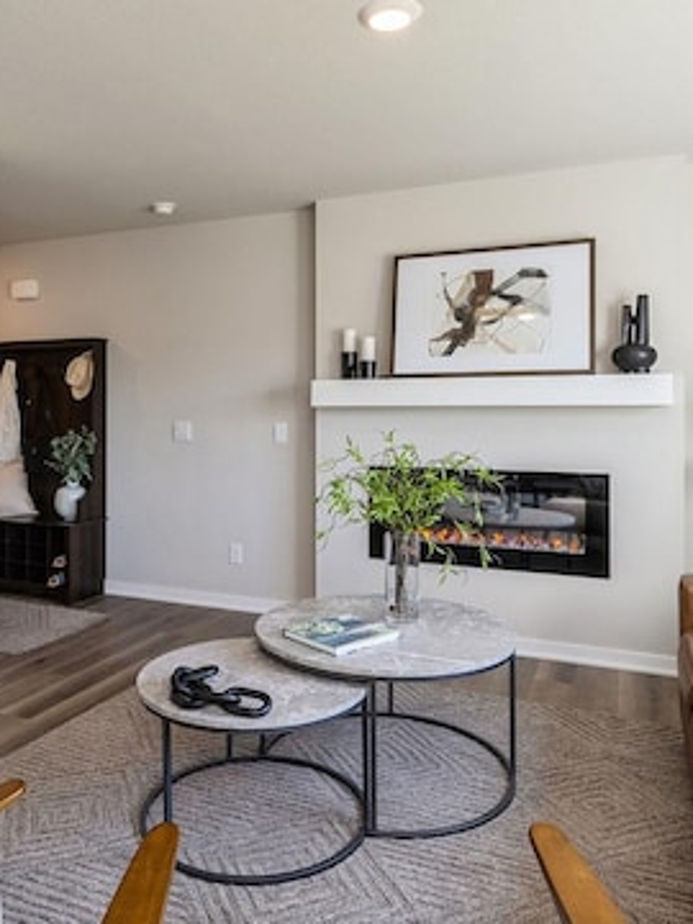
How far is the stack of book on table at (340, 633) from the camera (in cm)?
237.9
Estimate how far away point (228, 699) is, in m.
2.003
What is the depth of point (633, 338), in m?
3.482
